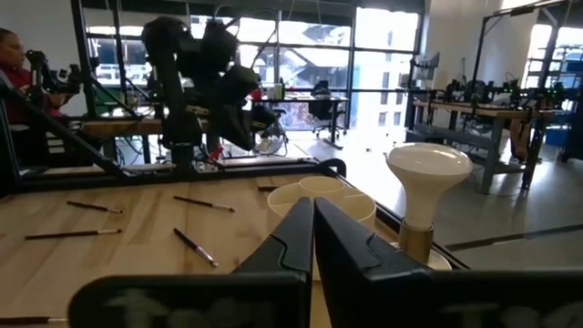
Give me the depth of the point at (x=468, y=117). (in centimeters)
Looks like 334.4 centimeters.
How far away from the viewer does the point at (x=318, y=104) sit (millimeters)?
Estimated at 4547 millimeters.
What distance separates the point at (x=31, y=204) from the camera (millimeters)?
About 575 millimeters.
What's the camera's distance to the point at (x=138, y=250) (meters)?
The point at (x=138, y=250) sits about 0.438 meters away.
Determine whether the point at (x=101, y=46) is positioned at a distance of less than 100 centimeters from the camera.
No
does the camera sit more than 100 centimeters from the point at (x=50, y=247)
No
